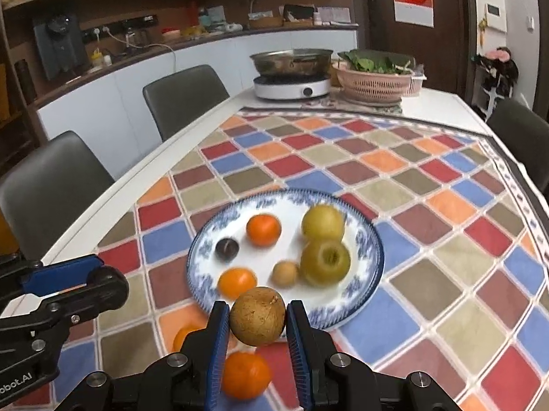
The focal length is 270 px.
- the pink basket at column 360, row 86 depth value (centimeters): 61
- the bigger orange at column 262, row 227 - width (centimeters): 4
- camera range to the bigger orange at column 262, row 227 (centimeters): 30
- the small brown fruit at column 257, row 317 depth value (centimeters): 11
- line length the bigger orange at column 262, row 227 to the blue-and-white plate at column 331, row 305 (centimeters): 11
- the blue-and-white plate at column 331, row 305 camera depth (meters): 0.24
